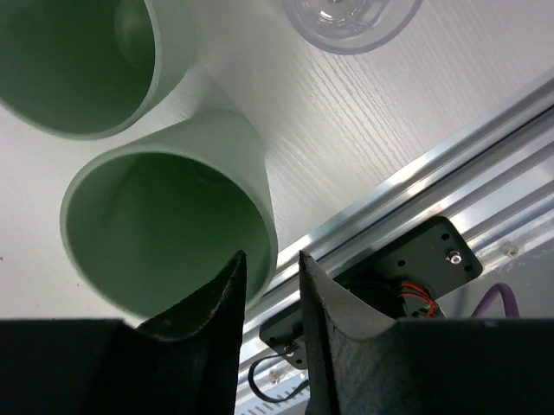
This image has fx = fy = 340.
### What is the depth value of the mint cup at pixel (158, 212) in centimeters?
roughly 20.1 cm

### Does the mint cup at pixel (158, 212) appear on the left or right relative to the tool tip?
left

